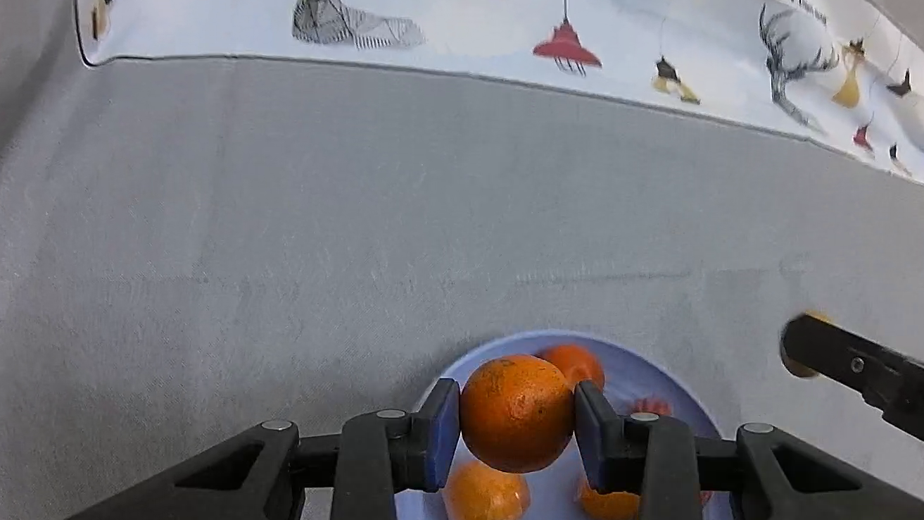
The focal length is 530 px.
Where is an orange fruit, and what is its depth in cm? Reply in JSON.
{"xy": [518, 404], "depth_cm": 12.2}
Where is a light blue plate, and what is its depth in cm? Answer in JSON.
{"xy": [635, 378], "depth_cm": 30.2}
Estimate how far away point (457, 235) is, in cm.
33.9
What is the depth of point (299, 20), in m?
0.408
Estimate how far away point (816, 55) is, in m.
0.646
